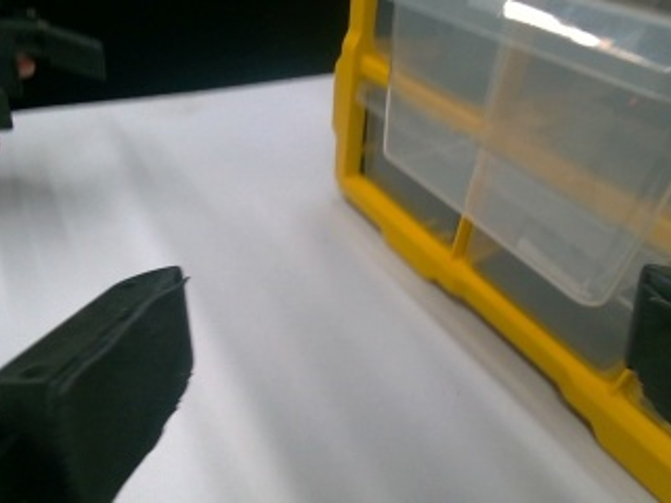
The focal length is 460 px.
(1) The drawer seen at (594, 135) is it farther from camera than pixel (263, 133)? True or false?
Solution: False
